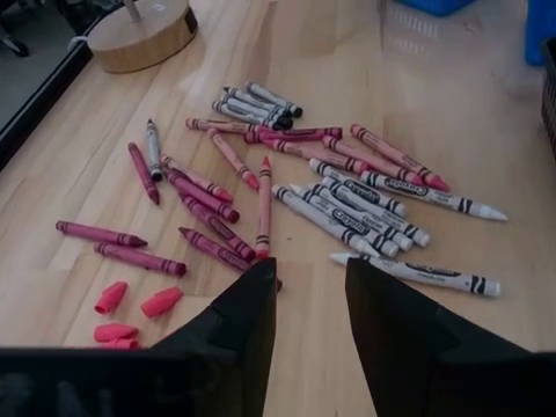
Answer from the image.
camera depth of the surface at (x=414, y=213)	9.4 inches
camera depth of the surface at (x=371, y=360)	3.4 inches
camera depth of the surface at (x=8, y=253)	12.0 inches
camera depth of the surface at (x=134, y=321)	9.3 inches
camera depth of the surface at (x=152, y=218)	11.5 inches
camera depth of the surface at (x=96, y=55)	18.1 inches
